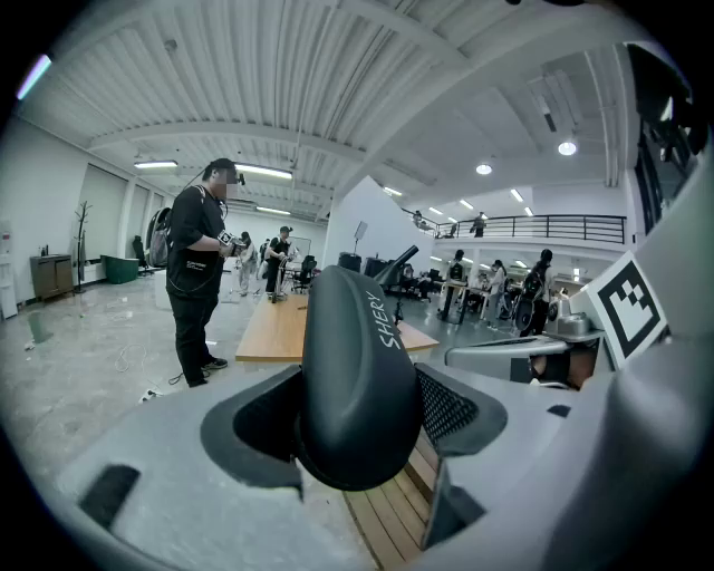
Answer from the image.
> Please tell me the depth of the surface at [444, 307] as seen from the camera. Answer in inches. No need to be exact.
It's roughly 128 in from the lens.
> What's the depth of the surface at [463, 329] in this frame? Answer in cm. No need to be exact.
I'd say 286 cm.
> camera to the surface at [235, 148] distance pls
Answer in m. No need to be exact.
Its depth is about 2.19 m.
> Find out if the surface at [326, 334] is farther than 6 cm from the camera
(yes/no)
Yes.
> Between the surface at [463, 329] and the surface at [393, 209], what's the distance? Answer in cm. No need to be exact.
Looks like 388 cm.
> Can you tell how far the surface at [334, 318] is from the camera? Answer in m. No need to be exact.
0.11 m or so.
